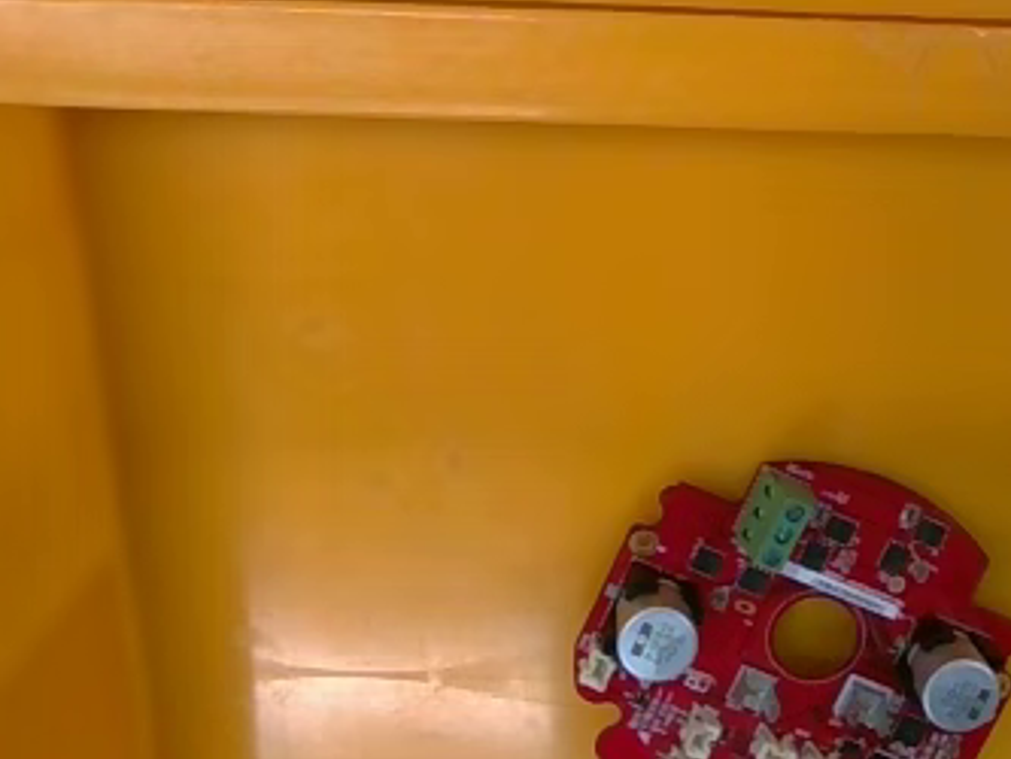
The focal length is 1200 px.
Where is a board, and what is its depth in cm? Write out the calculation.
Position in the image: (799, 660)
Opposite edges: (609, 571), (975, 754)
Size in the image = √((975 − 609)² + (754 − 571)²) = 409 px
Physical size ≈ 9.0 cm
Depth = focal length × physical size / size in the image = 1200 × 9.0 / 409 = 26.4 cm
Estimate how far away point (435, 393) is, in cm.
24.2
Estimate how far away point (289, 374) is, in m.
0.24
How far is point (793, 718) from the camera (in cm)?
25.4
